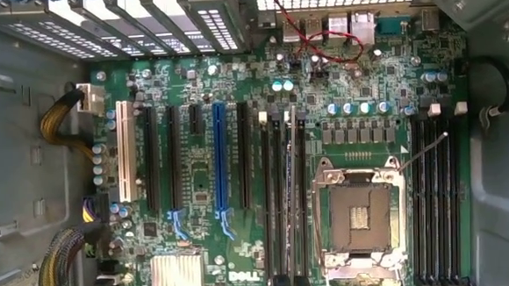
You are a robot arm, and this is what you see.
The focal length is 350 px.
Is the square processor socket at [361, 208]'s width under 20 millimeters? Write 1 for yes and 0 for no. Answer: 0
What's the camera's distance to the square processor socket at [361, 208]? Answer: The depth is 29.2 centimeters.
